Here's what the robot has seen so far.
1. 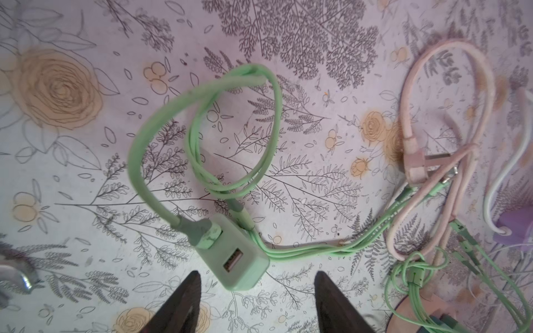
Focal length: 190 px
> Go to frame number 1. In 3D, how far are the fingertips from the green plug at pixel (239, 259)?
approximately 0.9 inches
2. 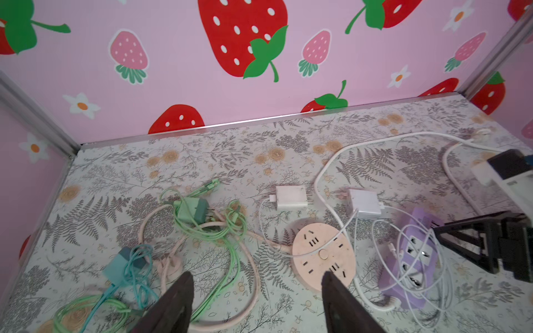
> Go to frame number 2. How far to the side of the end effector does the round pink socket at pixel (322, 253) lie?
right: 4.1 inches
